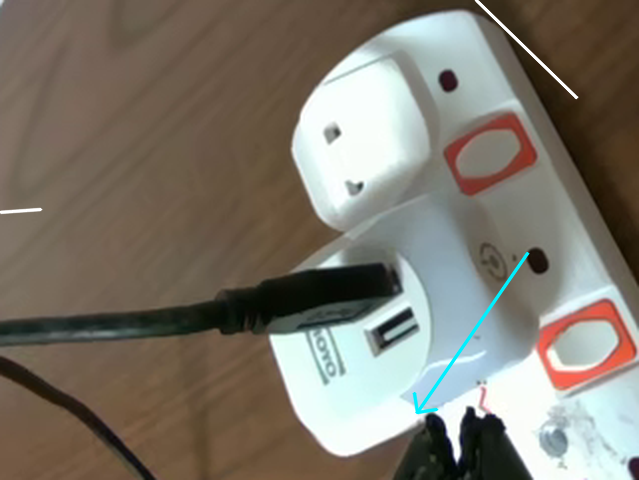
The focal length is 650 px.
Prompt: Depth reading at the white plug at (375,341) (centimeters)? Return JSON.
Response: {"estimate_cm": 14.6}

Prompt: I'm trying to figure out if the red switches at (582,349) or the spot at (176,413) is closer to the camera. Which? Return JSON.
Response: {"estimate": "red switches at (582,349)"}

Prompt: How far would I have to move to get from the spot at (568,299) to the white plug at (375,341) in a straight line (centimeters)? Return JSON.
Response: {"estimate_cm": 4.8}

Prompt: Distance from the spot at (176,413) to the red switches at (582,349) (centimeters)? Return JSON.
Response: {"estimate_cm": 20.8}

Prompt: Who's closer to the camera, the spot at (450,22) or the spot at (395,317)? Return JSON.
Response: {"estimate": "spot at (395,317)"}

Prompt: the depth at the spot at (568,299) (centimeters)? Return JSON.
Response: {"estimate_cm": 14.9}

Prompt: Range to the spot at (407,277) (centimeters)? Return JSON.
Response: {"estimate_cm": 13.8}

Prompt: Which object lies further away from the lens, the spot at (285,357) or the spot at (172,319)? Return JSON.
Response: {"estimate": "spot at (285,357)"}

